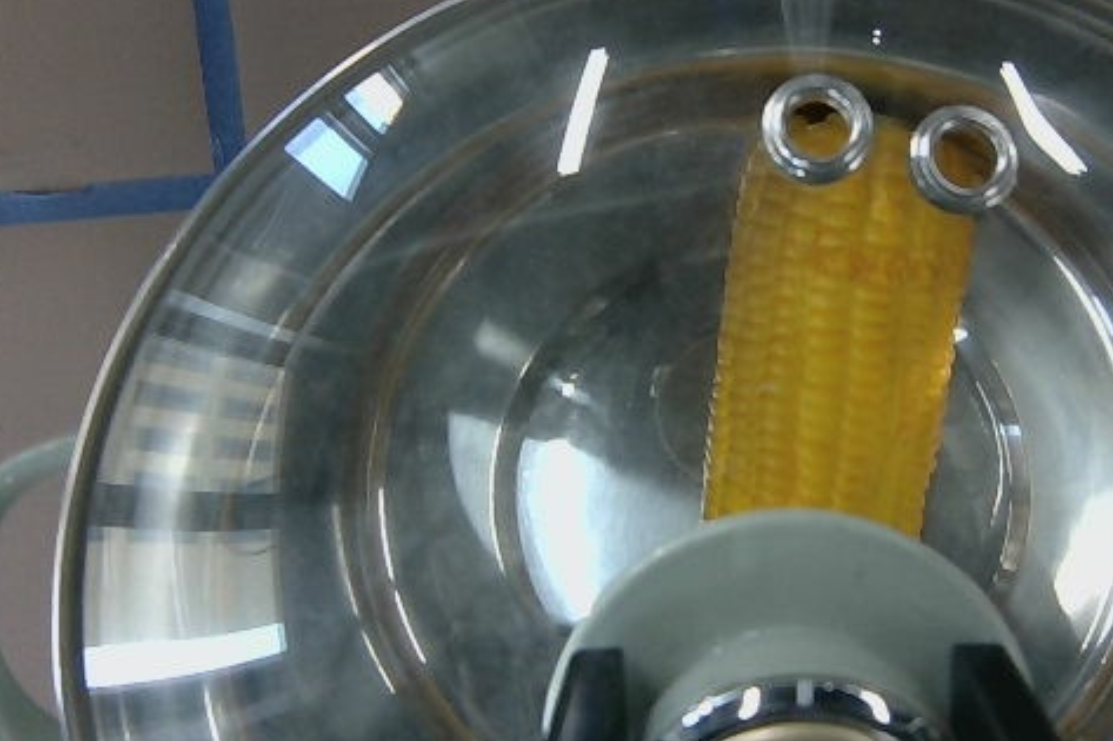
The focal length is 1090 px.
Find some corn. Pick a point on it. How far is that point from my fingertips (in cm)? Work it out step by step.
Where the fingertips would meet: pixel (786, 705), depth: about 16.0 cm
Corn: pixel (848, 274), depth: about 21.6 cm
Ahead = object depth - fingertip depth = 21.6 - 16.0 = 5.6 cm
Right of the fingertips: about 1.6 cm
Down from the fingertips: about -6.4 cm
Distance = sqrt(ahead^2 + right^2 + down^2) = sqrt(5.6^2 + 1.6^2 + (-6.4)^2) = 8.7 cm
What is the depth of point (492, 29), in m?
0.174
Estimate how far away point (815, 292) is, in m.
0.218
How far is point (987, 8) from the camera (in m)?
0.179
